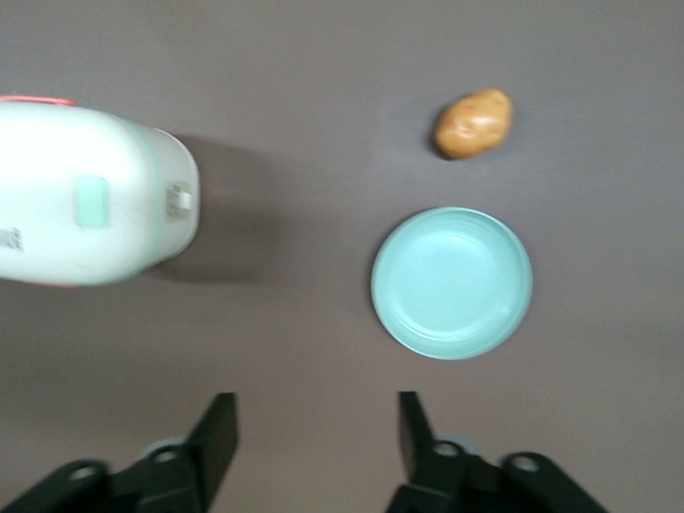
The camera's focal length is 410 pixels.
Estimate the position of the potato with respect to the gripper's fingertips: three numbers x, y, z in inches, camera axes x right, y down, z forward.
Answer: 5.9, -8.0, 11.9
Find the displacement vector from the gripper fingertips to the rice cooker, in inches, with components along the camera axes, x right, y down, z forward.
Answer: -8.3, -3.7, 7.8
